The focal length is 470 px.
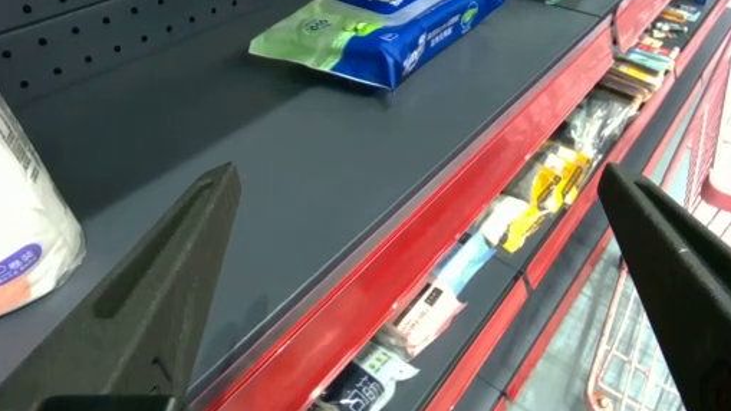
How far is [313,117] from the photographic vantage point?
34.1 cm

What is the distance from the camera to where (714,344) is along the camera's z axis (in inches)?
3.07

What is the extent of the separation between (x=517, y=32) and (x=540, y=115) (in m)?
0.110

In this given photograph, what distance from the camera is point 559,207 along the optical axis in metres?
0.833

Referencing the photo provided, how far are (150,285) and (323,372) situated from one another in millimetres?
168

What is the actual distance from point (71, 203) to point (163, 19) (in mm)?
188

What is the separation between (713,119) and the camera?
2.351 feet

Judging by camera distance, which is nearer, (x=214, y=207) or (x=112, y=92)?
(x=214, y=207)

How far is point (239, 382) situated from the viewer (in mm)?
206

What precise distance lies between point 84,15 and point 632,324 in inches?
51.69

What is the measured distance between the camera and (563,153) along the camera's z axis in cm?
85.2

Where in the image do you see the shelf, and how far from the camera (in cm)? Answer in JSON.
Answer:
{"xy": [259, 204], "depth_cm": 27.9}

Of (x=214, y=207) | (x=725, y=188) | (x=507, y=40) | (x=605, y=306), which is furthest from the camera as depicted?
(x=605, y=306)

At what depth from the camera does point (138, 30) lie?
15.15 inches

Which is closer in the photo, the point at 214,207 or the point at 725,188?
the point at 214,207

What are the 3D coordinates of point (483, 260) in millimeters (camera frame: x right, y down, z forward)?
(195, 89, 754)

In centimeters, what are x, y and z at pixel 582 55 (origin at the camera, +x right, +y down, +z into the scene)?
(19.9, -13.7, 41.0)

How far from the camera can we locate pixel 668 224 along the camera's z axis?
0.315 ft
